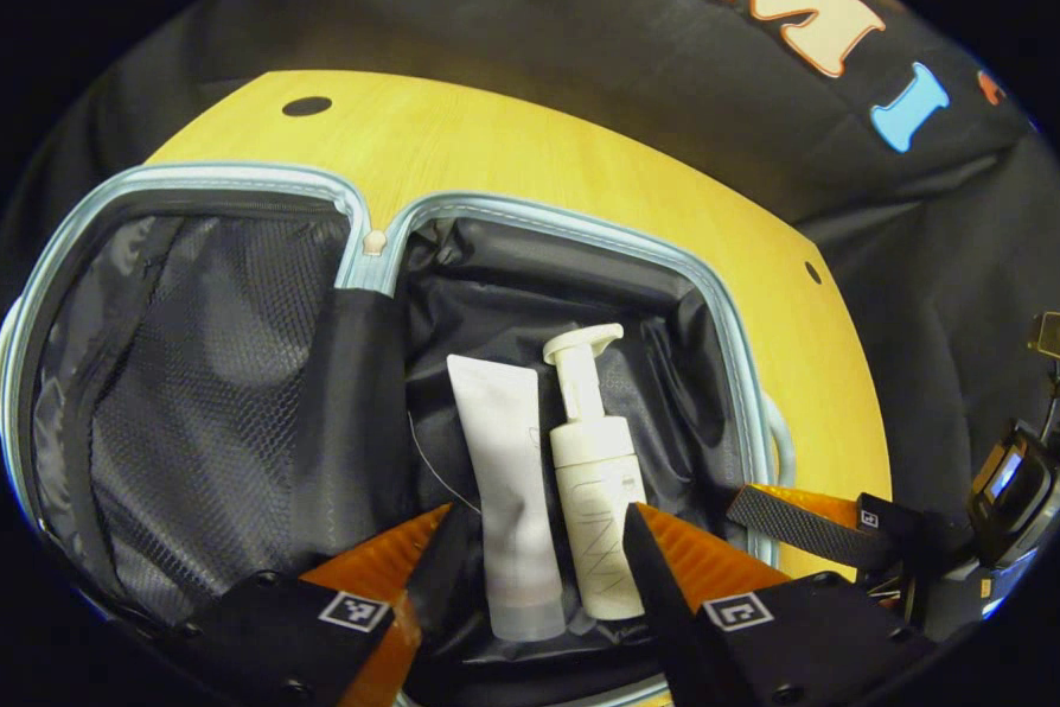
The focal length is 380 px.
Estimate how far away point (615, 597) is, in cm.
14.9
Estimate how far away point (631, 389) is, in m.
0.246
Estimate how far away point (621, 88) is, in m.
0.356
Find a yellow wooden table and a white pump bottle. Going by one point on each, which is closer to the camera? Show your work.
Yellow wooden table: at (521, 150), depth ~ 34.5 cm
White pump bottle: at (598, 494), depth ~ 17.0 cm
Compare the depths: 17.0 < 34.5
Answer: white pump bottle
